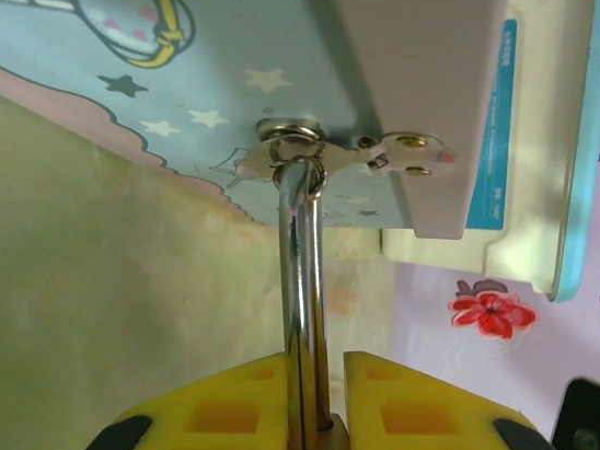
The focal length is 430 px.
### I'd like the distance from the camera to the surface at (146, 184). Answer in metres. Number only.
0.107

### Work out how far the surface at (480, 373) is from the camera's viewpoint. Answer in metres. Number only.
0.596

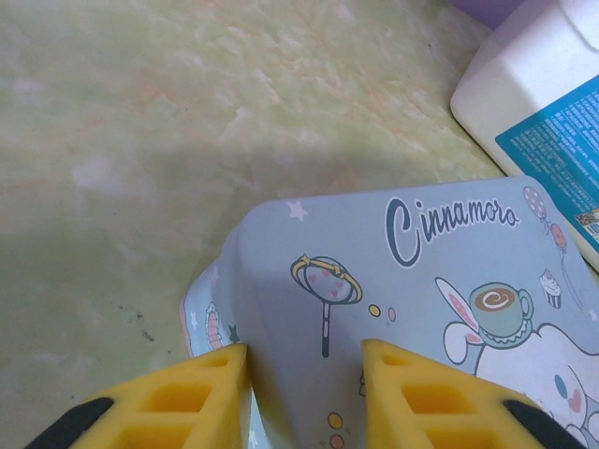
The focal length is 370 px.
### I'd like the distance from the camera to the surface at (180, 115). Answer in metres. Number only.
0.184

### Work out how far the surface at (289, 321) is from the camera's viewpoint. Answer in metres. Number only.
0.090

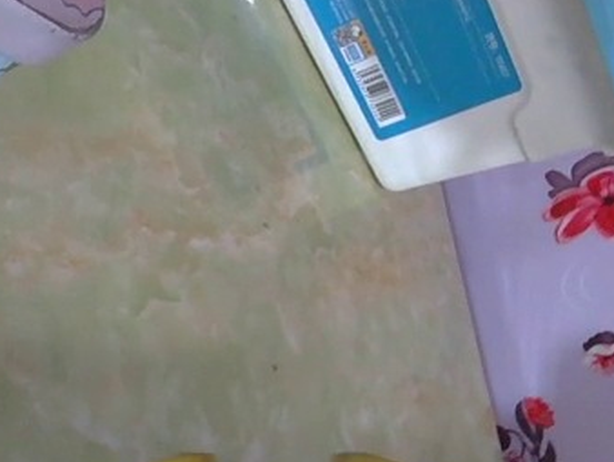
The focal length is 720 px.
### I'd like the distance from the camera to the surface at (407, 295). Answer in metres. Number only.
0.507

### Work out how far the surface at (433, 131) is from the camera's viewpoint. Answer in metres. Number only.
0.477

